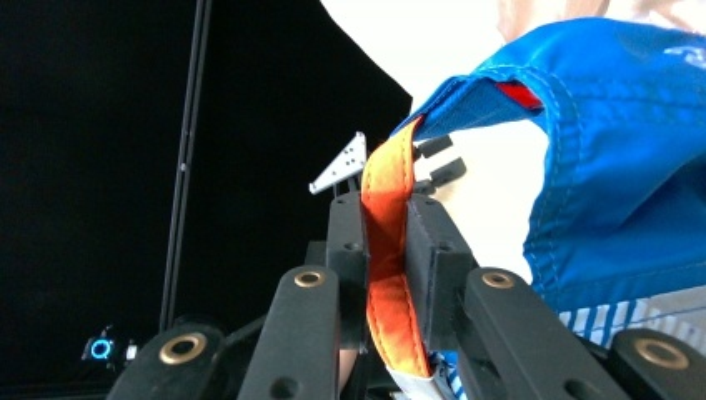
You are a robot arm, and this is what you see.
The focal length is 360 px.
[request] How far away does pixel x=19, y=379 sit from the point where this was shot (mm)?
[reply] 1098
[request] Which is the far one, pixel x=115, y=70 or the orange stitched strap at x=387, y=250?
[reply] pixel x=115, y=70
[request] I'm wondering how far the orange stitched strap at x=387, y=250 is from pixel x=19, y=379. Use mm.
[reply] 1505
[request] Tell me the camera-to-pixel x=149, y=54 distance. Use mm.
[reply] 1058
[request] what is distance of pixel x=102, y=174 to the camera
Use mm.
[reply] 1069
